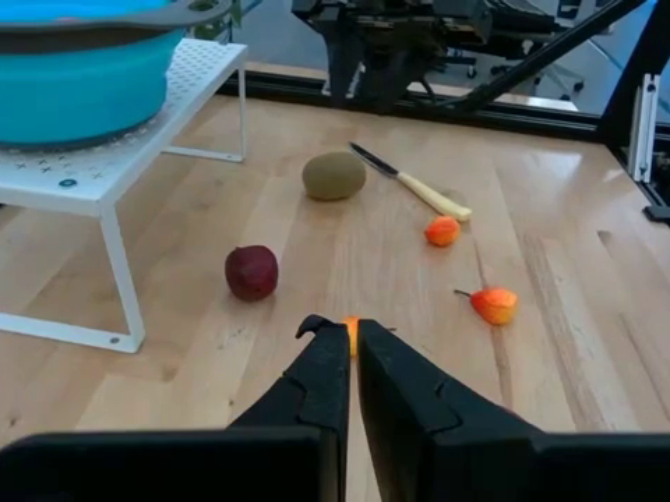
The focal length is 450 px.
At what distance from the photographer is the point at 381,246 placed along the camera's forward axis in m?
0.460

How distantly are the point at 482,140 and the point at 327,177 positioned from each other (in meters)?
0.306

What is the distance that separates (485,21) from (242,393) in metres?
0.343

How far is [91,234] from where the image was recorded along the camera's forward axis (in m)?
0.425

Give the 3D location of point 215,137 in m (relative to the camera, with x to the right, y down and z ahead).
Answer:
(-0.164, -0.156, 0.611)

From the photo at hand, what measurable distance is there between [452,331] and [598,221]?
27.9 centimetres

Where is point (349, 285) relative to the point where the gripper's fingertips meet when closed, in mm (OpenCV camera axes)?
(9, 10, 299)

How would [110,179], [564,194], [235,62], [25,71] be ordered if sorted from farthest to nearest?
1. [564,194]
2. [235,62]
3. [110,179]
4. [25,71]

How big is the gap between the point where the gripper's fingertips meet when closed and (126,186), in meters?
0.215

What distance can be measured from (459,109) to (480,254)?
340mm

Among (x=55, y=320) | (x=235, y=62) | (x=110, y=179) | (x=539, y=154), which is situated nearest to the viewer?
(x=110, y=179)

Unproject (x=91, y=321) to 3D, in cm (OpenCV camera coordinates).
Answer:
(-19.3, 5.6, 34.5)

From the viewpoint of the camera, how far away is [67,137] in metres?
0.260

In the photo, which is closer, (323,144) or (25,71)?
(25,71)

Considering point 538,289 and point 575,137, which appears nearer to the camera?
point 538,289

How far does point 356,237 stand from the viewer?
1.531 ft

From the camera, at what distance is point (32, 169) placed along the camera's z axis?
25.6 cm

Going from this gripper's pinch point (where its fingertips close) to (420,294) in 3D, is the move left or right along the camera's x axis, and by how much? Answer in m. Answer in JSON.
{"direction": "right", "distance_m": 0.072}

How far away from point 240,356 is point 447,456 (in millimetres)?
299

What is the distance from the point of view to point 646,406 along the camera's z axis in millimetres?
340

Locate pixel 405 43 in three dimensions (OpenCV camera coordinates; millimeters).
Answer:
(59, -175, 386)

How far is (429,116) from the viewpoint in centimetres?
72.2

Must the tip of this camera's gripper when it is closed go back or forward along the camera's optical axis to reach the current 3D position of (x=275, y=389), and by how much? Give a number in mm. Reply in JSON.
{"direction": "back", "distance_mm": 40}

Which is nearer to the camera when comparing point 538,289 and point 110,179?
point 110,179

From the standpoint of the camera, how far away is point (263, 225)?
46.6 cm

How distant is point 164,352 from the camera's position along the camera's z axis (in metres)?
0.330

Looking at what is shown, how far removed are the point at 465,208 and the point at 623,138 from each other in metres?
0.352
